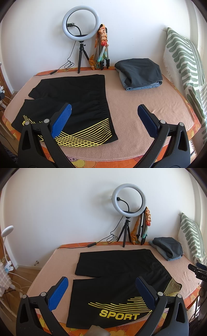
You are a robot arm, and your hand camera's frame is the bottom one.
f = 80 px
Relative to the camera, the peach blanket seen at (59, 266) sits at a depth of 15.7 inches.
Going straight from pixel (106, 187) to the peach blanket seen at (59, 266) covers 24.3 inches.
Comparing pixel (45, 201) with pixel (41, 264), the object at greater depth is pixel (41, 264).
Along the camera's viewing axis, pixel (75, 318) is 6.8 inches out.
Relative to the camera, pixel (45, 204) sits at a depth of 18.0 inches.
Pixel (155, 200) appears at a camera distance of 17.7 inches.
